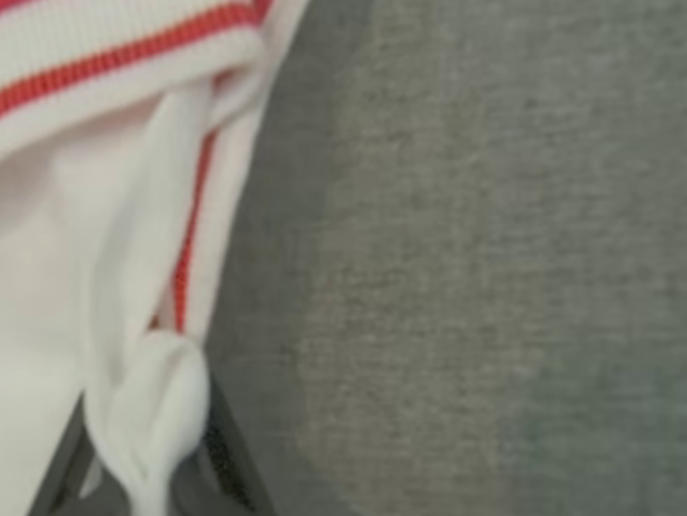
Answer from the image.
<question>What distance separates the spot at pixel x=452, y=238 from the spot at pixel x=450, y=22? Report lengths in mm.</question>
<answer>26</answer>
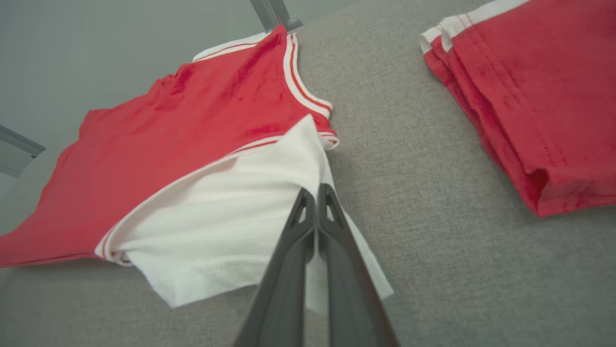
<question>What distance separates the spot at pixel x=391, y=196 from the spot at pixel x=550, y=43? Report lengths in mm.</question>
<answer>127</answer>
